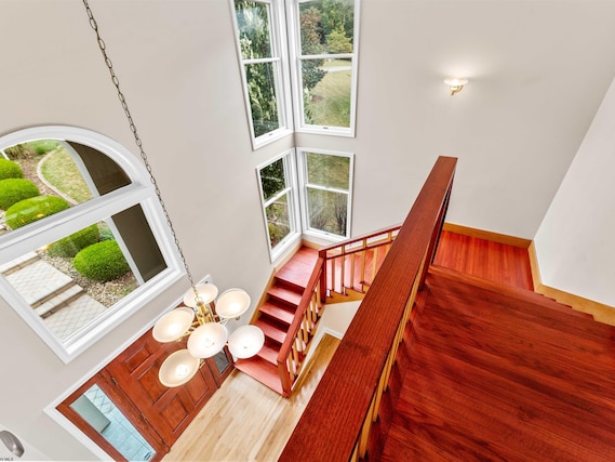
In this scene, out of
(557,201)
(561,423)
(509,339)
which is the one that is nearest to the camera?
(561,423)

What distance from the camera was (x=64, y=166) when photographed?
7.31 feet

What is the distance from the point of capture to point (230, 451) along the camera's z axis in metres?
3.38

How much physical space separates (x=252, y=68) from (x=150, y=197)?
2269 mm

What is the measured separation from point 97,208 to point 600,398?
3415 millimetres

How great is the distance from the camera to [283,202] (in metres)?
5.09

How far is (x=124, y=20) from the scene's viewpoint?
2.21 m

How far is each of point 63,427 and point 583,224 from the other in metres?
4.73

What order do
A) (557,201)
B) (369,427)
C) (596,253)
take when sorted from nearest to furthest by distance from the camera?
1. (369,427)
2. (596,253)
3. (557,201)

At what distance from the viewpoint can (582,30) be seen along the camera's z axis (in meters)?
2.55

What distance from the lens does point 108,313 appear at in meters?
2.66

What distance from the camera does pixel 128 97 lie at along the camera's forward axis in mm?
2332

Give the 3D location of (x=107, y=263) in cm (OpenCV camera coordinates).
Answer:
(-189, 31, 269)

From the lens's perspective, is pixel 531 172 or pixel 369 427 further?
pixel 531 172

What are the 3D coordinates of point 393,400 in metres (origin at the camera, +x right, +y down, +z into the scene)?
(0.38, 0.74, 1.21)

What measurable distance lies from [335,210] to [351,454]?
184 inches

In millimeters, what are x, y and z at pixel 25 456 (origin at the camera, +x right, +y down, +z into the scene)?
(-883, 704, 895)

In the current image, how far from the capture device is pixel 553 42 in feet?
8.82

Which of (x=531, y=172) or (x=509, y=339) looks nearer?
(x=509, y=339)

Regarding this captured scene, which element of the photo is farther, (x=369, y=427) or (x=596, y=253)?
(x=596, y=253)

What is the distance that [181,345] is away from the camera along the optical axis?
334 cm

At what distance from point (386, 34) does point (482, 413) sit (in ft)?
12.4

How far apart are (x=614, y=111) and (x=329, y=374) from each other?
3.46 m
